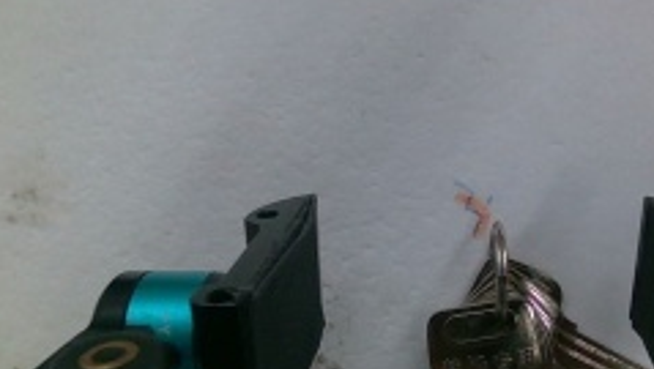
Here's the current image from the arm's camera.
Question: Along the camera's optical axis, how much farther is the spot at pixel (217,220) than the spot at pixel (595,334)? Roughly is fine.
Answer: Measured from the camera, the spot at pixel (217,220) sits behind the spot at pixel (595,334) by 2 centimeters.

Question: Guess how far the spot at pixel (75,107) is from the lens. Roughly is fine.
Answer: The estimated depth of the spot at pixel (75,107) from the camera is 15 centimeters.

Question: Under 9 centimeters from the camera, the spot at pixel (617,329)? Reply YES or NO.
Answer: NO

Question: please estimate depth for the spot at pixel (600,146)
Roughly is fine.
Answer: Seen from the camera, the spot at pixel (600,146) lies at a depth of 13 centimeters.

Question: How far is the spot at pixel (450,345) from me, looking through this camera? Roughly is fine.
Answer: The picture puts the spot at pixel (450,345) at a depth of 13 centimeters.

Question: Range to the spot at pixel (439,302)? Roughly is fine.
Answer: The spot at pixel (439,302) lies at roughly 13 centimeters from the camera.

